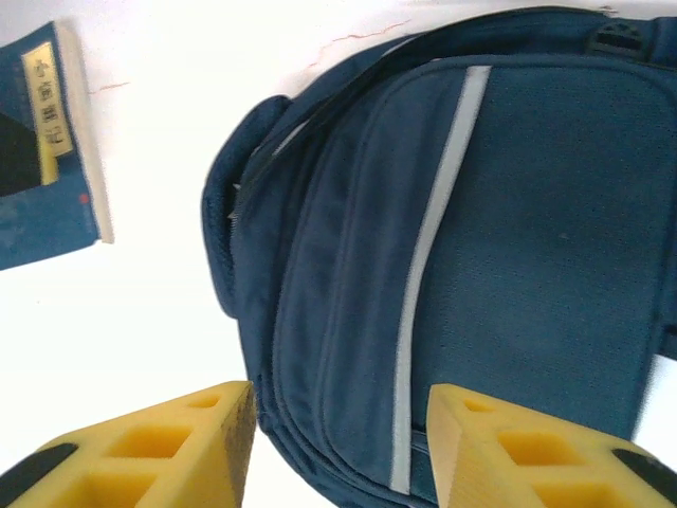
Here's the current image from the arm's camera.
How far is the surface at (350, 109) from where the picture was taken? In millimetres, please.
245

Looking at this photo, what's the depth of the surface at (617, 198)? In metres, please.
0.205

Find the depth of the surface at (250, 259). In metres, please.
0.251

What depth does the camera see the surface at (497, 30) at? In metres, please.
0.249

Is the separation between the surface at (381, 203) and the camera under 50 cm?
yes

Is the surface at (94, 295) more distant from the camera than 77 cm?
no

